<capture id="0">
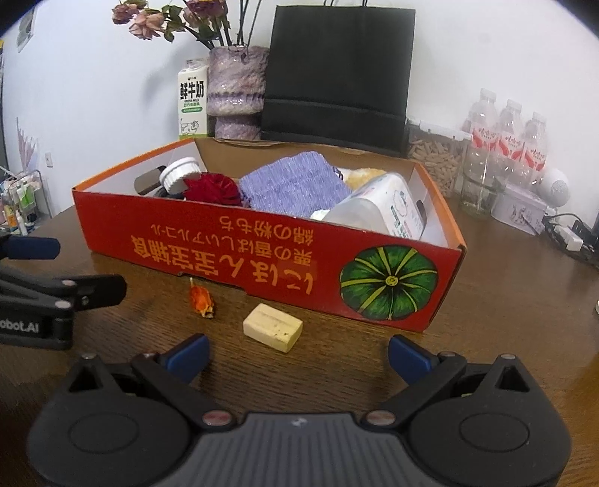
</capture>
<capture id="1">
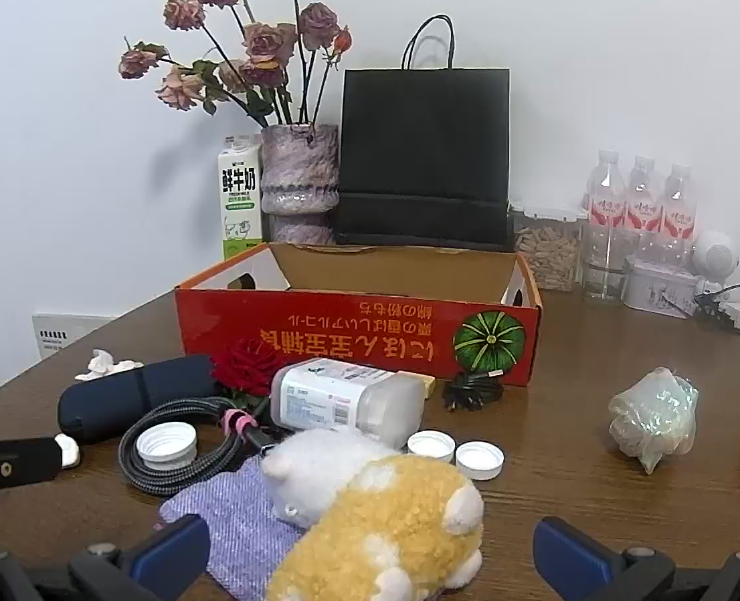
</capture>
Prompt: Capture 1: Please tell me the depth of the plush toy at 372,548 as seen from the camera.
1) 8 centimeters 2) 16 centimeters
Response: 2)

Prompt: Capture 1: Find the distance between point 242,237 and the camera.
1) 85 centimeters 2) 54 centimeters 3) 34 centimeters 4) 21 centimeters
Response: 1)

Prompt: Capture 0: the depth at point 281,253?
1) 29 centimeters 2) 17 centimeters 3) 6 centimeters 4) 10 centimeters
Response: 2)

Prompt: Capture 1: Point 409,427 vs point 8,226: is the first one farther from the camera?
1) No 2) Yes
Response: 1)

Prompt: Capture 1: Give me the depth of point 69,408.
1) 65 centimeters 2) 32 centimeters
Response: 2)

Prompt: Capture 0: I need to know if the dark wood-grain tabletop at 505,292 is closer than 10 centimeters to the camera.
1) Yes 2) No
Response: 2)

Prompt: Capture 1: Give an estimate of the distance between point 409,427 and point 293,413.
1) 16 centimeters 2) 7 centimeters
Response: 2)

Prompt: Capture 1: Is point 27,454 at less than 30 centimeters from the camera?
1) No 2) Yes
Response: 2)

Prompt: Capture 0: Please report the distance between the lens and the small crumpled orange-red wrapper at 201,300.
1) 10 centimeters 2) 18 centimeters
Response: 2)

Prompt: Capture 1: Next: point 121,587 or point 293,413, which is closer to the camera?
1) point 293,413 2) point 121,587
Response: 2)

